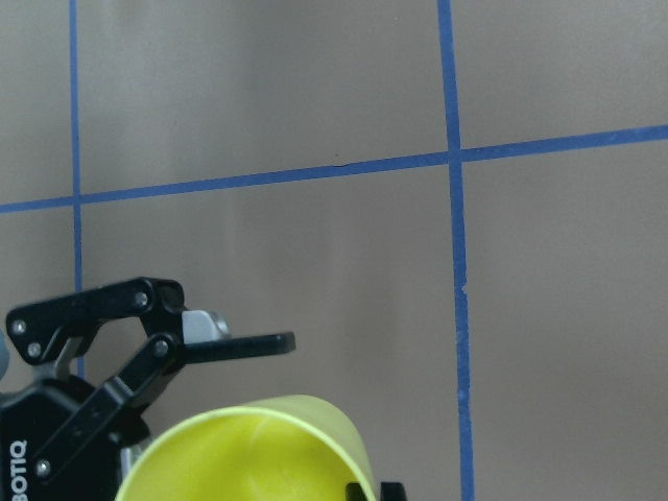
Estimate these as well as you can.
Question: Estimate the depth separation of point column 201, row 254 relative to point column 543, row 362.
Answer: About 0.102m.

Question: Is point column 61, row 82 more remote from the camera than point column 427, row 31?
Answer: Yes.

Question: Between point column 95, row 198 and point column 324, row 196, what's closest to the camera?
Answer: Point column 324, row 196.

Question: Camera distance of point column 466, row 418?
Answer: About 0.368m.

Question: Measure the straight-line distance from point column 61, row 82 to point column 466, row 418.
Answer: About 0.523m.

